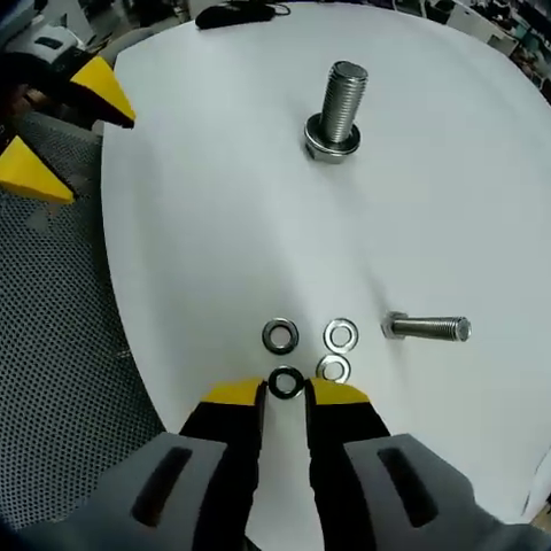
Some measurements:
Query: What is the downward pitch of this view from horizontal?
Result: 81 deg
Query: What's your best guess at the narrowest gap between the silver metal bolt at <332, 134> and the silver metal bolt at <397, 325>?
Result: 94 millimeters
